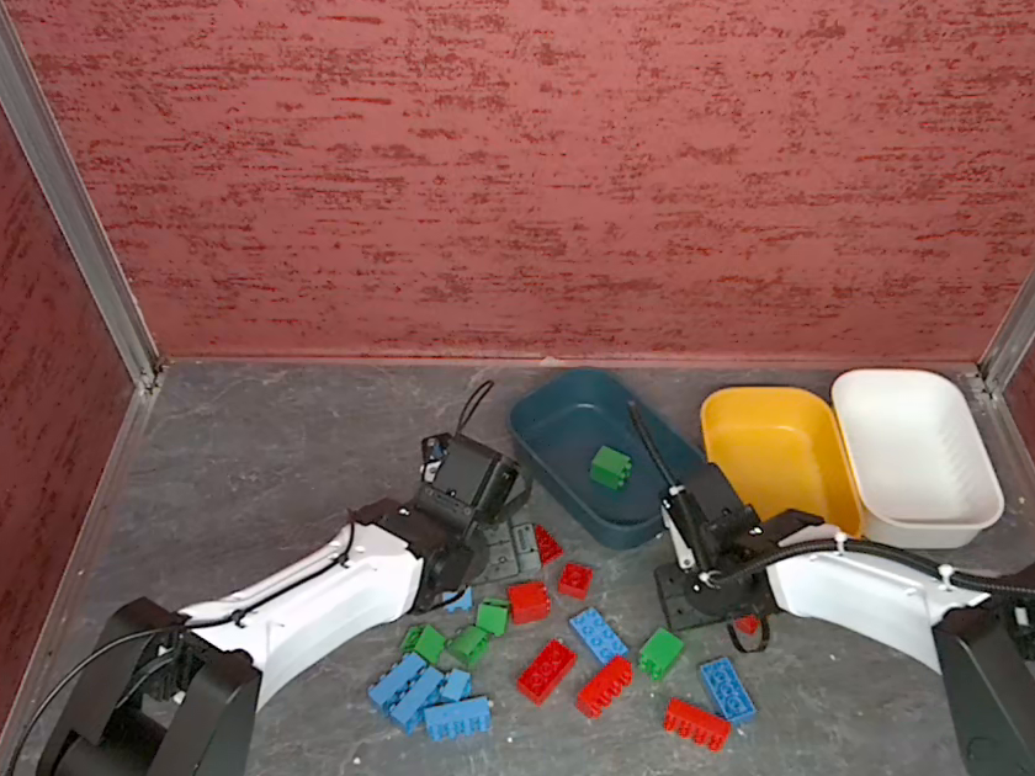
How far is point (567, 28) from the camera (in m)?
0.897
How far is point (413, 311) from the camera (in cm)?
120.5
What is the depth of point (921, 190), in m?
1.053
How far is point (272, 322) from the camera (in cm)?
122.5
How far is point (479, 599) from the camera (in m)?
0.998
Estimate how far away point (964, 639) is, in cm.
50.4
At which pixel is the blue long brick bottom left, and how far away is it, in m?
(446, 721), 0.890 m
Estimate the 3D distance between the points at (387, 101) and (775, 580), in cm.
64.9
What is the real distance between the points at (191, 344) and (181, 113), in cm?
37.6
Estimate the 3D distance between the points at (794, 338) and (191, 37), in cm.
82.5
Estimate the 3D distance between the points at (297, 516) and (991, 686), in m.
0.803
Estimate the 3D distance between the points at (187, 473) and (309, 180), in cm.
39.5
